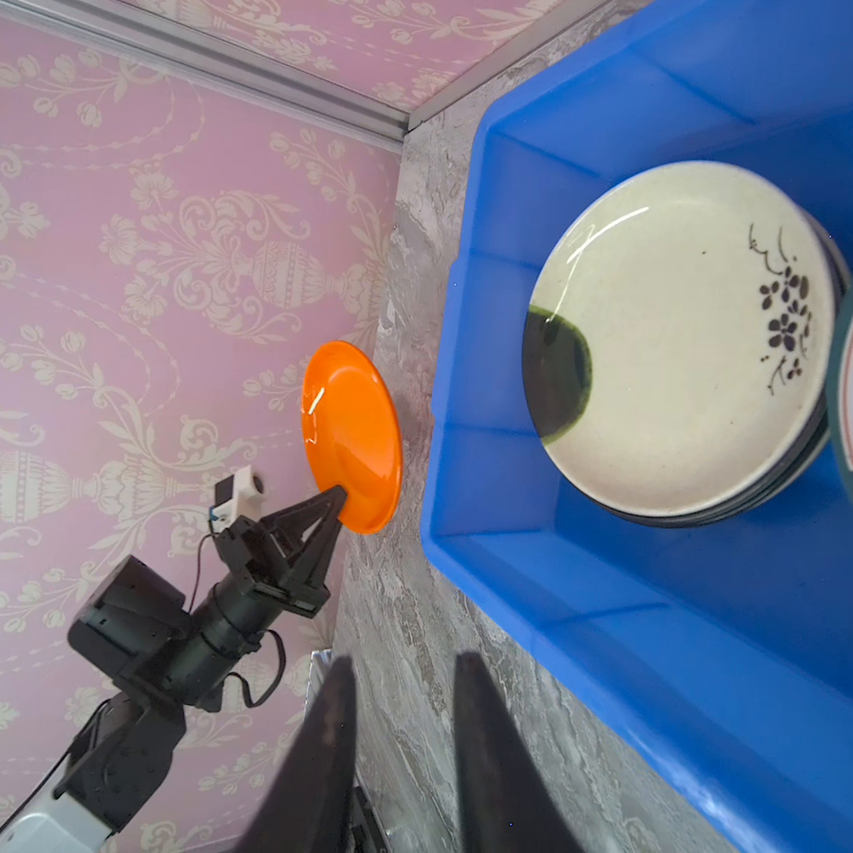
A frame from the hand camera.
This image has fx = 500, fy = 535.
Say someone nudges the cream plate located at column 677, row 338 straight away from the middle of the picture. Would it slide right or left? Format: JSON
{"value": "right"}
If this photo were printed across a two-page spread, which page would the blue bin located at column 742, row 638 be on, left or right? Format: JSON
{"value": "right"}
